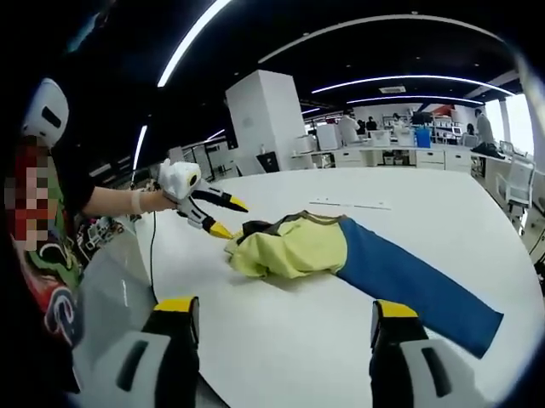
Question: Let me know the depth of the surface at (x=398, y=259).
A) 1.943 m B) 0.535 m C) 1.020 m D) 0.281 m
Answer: D

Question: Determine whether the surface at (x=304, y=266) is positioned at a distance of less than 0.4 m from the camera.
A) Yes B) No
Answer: A

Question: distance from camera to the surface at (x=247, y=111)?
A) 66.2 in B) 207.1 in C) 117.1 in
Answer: C

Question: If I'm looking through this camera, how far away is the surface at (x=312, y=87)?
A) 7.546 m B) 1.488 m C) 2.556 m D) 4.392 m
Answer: D

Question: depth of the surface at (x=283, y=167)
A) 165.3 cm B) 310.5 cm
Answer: B

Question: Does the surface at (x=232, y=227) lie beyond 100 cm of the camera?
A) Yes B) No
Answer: B

